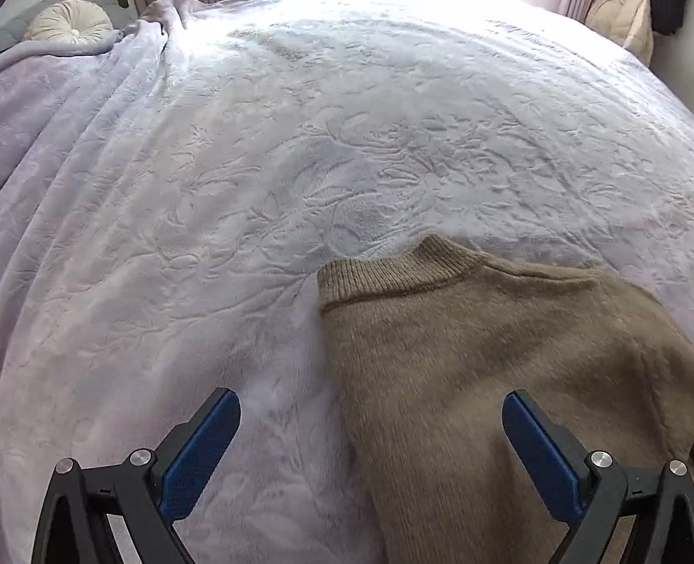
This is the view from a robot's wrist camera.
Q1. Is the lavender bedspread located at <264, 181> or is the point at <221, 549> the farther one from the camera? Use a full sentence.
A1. When the lavender bedspread located at <264, 181> and the point at <221, 549> are compared by camera distance, the farther is the lavender bedspread located at <264, 181>.

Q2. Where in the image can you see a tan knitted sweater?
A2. <494, 359>

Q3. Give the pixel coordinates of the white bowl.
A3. I don't see a white bowl.

